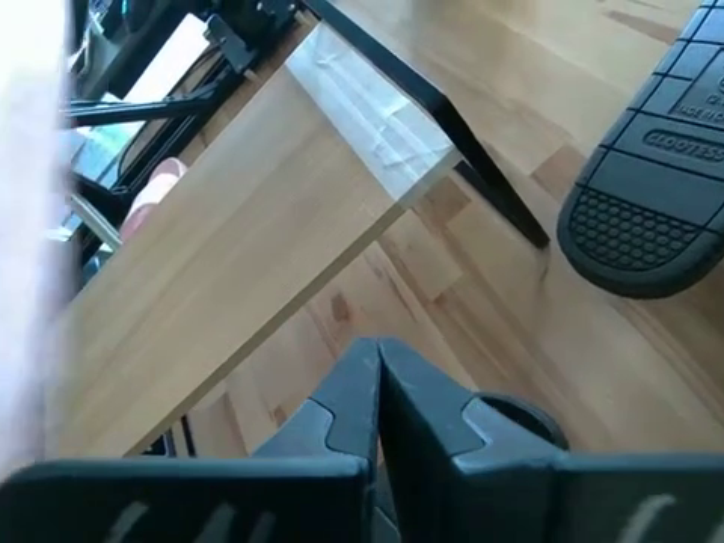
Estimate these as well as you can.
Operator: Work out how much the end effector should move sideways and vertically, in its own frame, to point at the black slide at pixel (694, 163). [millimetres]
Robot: Right 177 mm, then up 20 mm
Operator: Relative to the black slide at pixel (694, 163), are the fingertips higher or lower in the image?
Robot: Lower
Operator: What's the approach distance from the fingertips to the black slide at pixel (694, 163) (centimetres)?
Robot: 16.1 cm
